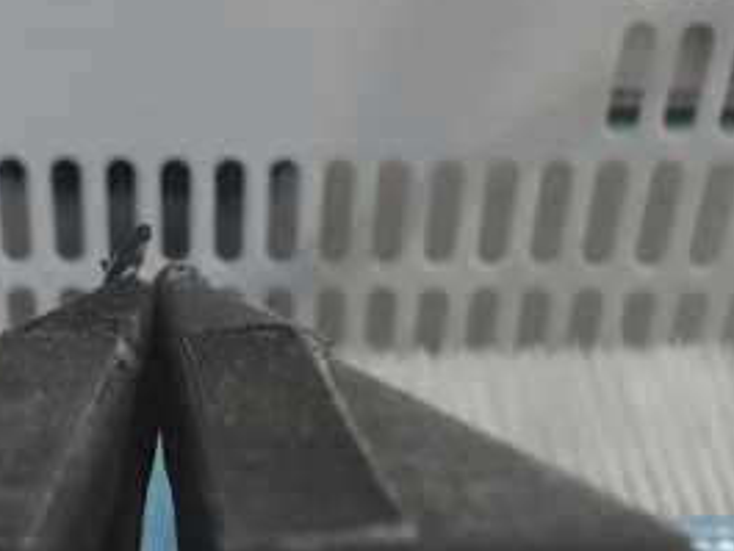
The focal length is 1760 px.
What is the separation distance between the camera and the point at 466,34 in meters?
0.489

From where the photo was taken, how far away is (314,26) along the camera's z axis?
1.583 ft

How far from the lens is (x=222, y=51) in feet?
1.587

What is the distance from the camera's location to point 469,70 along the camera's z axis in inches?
19.52

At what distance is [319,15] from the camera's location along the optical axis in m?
0.481

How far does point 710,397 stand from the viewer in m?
0.522

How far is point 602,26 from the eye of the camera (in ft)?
1.612

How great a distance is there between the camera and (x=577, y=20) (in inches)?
19.29
